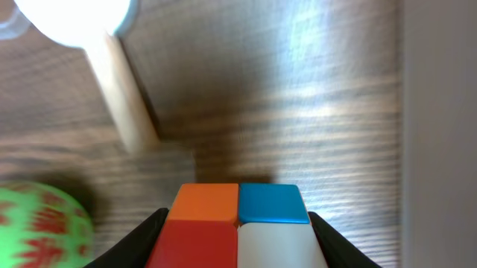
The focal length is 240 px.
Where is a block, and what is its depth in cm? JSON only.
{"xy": [272, 204], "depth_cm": 8.6}
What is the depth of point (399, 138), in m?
0.12
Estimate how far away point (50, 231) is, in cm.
9.5
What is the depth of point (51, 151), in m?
0.13
